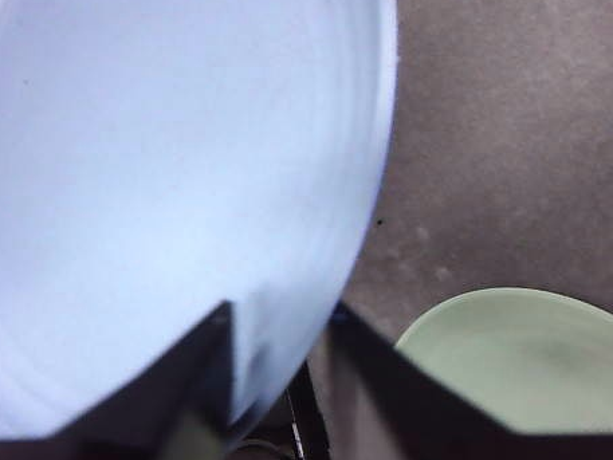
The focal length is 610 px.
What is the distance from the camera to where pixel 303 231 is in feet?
0.466

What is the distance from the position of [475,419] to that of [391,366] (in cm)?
1.7

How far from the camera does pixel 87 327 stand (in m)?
0.179

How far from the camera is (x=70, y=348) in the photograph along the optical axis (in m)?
0.181

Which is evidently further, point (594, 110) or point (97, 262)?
point (594, 110)

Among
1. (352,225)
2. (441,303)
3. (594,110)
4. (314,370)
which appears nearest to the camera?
(352,225)

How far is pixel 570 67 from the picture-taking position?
28.8 centimetres

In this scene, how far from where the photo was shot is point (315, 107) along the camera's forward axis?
5.64 inches

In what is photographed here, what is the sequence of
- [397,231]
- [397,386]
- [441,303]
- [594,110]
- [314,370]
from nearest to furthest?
[397,386] → [594,110] → [441,303] → [397,231] → [314,370]

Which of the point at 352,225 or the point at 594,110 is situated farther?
the point at 594,110

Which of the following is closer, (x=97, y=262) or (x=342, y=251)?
(x=342, y=251)

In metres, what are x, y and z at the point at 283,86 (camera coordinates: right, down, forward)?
(-0.006, -0.036, 0.150)

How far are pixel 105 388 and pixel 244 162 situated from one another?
0.075 metres

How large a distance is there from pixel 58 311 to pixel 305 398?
0.277m

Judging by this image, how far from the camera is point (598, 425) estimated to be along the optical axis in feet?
0.925

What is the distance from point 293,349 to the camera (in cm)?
12.7

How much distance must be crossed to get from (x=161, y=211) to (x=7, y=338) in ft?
0.238

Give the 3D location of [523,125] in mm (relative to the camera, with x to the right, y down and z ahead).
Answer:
(108, -52, 307)

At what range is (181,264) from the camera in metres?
0.164

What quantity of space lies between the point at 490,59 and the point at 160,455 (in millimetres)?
290

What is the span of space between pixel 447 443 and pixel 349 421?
0.040m

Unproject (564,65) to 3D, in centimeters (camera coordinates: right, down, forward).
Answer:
(12.1, -7.8, 29.0)

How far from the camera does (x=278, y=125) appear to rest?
0.150 meters
